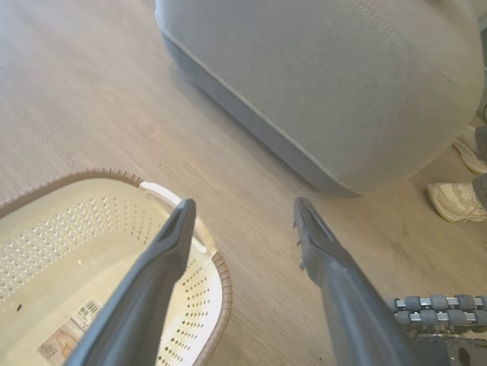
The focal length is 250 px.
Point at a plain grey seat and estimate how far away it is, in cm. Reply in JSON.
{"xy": [345, 77], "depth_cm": 35.0}
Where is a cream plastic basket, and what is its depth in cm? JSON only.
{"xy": [34, 262], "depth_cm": 28.6}
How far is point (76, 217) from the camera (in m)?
0.299
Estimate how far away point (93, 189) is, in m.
0.284
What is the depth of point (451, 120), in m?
0.336
